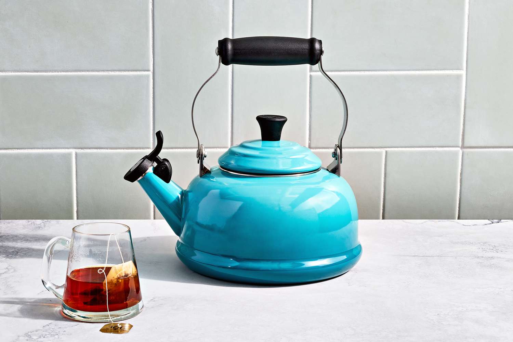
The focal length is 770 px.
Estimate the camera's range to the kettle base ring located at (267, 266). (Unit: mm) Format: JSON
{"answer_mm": 784}
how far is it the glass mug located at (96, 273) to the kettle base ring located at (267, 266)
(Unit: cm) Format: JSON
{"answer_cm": 17.3}
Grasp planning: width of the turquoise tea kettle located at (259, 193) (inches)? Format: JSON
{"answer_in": 10.2}
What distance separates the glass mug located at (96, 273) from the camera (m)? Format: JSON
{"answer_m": 0.719}
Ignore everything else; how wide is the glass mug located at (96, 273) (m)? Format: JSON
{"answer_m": 0.094}
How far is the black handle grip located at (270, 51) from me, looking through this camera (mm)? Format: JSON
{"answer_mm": 841}
